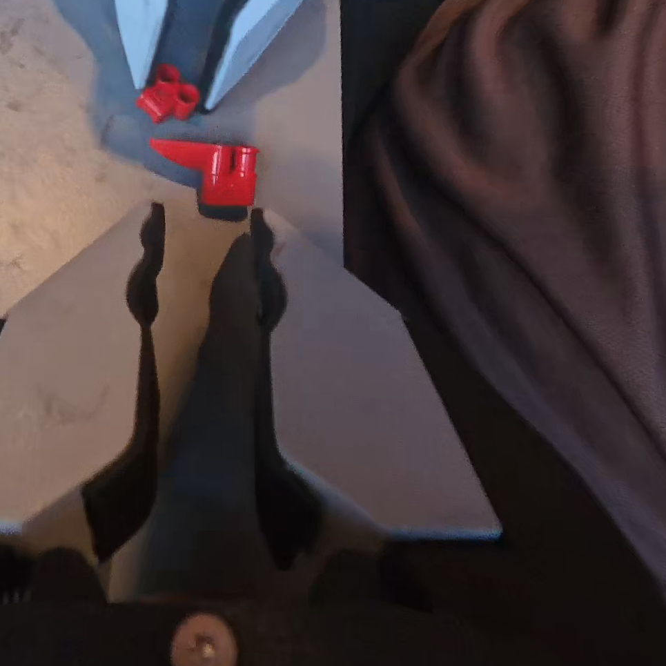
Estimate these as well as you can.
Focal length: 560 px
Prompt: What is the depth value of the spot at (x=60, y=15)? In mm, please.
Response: It's about 136 millimetres away.

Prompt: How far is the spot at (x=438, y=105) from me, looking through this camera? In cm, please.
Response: I'd say 24.7 centimetres.

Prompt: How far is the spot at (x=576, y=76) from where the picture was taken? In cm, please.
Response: About 21.4 centimetres from the camera.

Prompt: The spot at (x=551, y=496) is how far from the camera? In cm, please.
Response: Close to 7.8 centimetres.

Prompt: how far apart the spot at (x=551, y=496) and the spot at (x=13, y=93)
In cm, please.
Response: It's about 14.7 centimetres.

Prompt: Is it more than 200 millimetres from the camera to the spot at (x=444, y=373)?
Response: no

